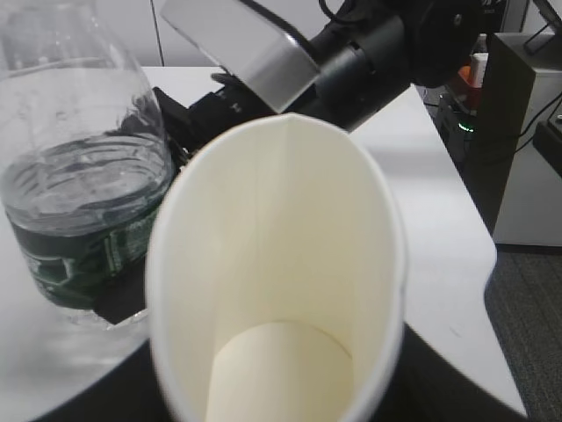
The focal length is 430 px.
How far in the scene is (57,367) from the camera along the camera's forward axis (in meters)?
0.232

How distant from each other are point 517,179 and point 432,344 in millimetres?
1181

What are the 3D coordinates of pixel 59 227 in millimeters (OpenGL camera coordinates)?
(-86, -12, -169)

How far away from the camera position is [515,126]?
1215 millimetres

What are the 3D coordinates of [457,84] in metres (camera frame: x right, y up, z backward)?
(0.815, 0.516, -2.006)

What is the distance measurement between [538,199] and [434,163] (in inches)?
41.76

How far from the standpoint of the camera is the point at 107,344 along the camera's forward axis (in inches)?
9.57

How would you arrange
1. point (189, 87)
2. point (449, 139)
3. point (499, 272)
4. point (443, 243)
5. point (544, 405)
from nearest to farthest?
point (443, 243)
point (189, 87)
point (544, 405)
point (499, 272)
point (449, 139)

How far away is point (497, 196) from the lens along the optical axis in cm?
132.6

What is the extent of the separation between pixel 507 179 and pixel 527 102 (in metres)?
0.233

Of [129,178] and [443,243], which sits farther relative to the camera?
[443,243]

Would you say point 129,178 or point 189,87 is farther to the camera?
point 189,87

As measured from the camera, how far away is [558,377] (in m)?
1.006

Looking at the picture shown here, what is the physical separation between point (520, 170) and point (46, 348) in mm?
1290

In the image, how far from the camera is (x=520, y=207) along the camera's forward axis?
1302 mm

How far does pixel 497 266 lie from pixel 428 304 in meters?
1.212

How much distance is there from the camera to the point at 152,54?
26.73 inches

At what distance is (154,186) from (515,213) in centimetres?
136.4

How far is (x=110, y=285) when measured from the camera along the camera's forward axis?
188 mm

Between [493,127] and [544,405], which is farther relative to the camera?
[493,127]

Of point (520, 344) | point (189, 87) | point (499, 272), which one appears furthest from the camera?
point (499, 272)

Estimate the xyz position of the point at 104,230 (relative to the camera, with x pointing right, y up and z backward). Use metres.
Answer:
(-0.071, -0.014, -0.175)

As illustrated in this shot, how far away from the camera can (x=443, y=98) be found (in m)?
2.098
